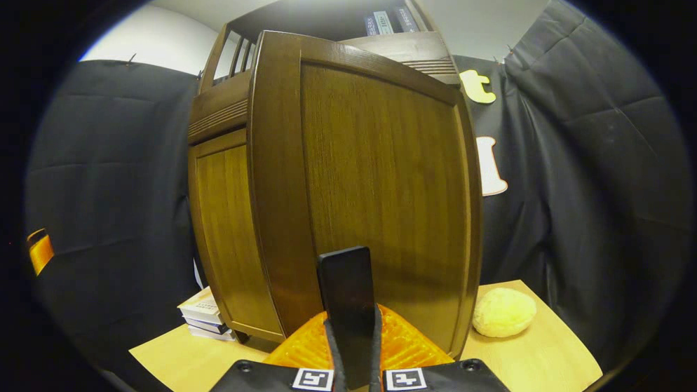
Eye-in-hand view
How far is the round bun at pixel (503,312) from the point at (510,165)? Answer in centimetres.

Close to 85.0 cm.

How far is the round bun at pixel (503,312) from where the picture was taken? Answer in centimetres.

Its depth is about 38.6 cm.

Which one is farther, camera-wise: the point at (348,218) or the point at (266,149)?

The point at (348,218) lies farther out.

Please tell me the depth of the point at (321,111) as seen from the camera. Answer in centimetres.

Looks like 16.3 cm.

What's the camera depth reading for the point at (223,326)? Answer in centimetres.

Its depth is about 44.7 cm.

In this picture, how far from the camera is the point at (170,164)? Answer in centimetres.

The point at (170,164) sits about 85.4 cm away.

How far does the camera sit from the point at (276,156)? Answer in centimetres.

13.9 cm or so.

Camera distance of the point at (510,165)? Answer in centimetres.

The point at (510,165) sits about 91.6 cm away.

